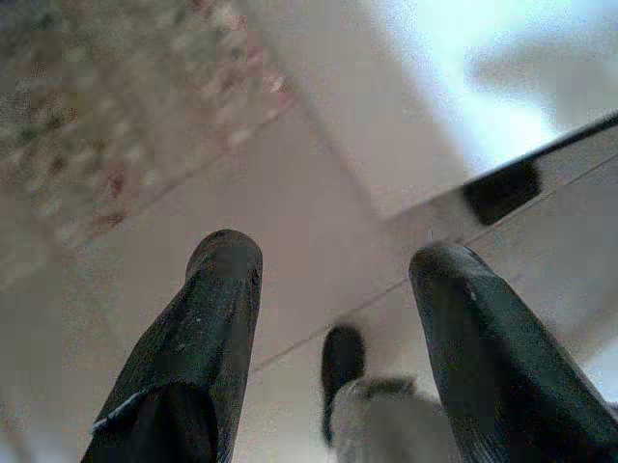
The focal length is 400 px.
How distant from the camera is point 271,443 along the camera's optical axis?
2.137 feet

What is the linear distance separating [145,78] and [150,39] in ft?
0.240

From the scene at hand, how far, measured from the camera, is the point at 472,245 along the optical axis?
25.78 inches

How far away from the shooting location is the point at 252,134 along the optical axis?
678 mm

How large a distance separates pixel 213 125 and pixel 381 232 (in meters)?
0.341

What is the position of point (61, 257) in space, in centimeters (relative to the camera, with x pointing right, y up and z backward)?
(-43.5, -4.7, -68.2)

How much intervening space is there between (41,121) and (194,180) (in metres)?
0.298

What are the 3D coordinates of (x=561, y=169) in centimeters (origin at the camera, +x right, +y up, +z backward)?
(41.7, 10.2, -65.7)

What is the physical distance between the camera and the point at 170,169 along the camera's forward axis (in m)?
0.679

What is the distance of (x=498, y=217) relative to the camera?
63.6 centimetres

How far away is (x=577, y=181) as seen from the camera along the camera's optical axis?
0.656 metres

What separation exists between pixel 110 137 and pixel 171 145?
0.360 ft

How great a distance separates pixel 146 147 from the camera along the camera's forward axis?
2.240ft

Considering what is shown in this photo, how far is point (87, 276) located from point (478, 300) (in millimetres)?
741

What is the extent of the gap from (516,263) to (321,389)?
386 mm

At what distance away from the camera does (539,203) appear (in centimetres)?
65.5

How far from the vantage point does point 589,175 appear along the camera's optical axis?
0.656m

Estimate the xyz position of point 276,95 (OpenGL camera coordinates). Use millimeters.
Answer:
(-61, 231, -680)
